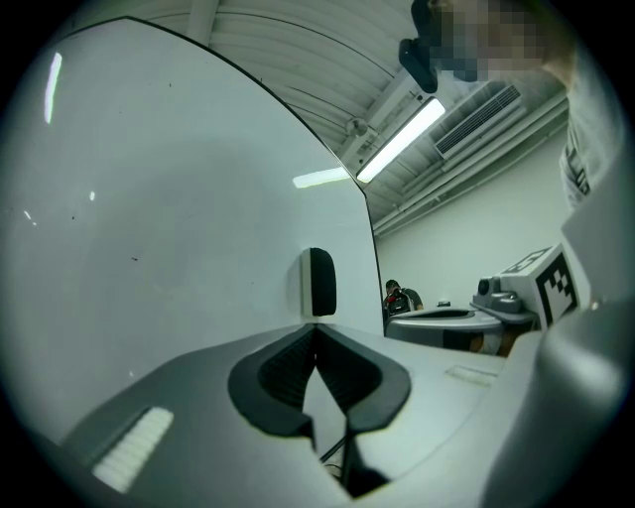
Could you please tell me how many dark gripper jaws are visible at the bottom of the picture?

There are two dark gripper jaws.

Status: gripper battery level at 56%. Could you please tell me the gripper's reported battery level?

The gripper's battery level is reported as 56%.

What's the distance to the eraser at column 318, row 282 from the camera position? I need it in mm. A rough figure will do.

The camera is 232 millimetres from the eraser at column 318, row 282.

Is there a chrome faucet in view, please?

No, there is no chrome faucet in view.

Ranking the point at column 443, row 180 and the point at column 300, row 209 by distance from the camera, which comes out farther?

The point at column 443, row 180, I'd say.

How far from the eraser at column 318, row 282 is the point at column 281, row 193? I need it in mm. A rough figure will do.

Around 163 millimetres, point to point.

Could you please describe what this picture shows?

This fisheye view shows a dark-jawed gripper in front of a glossy white board with a black and white eraser-like block on it, in a room with a ceiling light, some equipment and people in the background.

